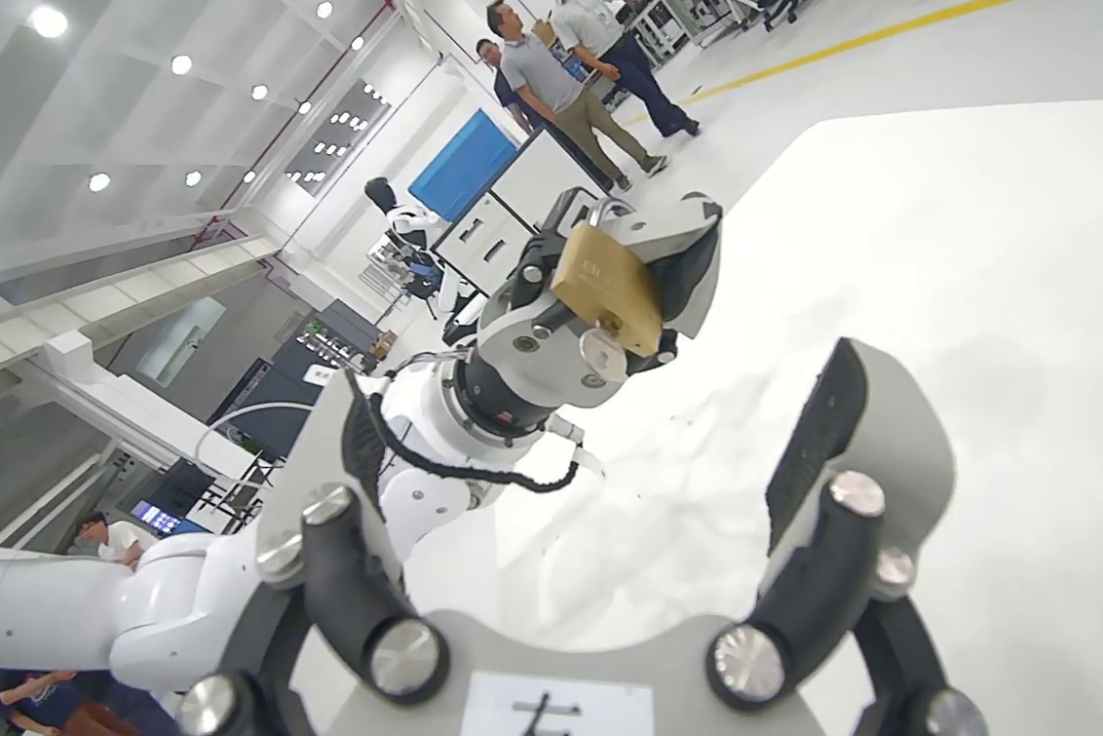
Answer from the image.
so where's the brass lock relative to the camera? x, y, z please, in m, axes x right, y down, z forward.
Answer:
(0.015, -0.022, 0.166)
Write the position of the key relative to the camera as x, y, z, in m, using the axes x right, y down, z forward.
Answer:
(0.016, 0.005, 0.200)
